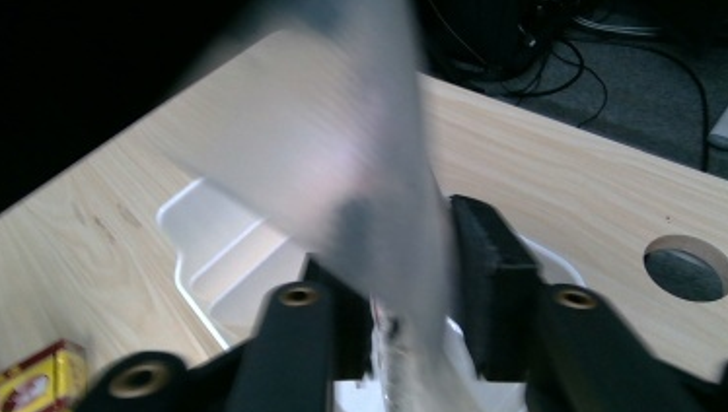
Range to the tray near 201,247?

About 11.8 in

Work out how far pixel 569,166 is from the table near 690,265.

About 4.2 in

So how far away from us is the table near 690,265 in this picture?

About 11.3 in

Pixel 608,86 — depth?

About 52.6 in

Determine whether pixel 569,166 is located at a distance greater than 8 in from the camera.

Yes

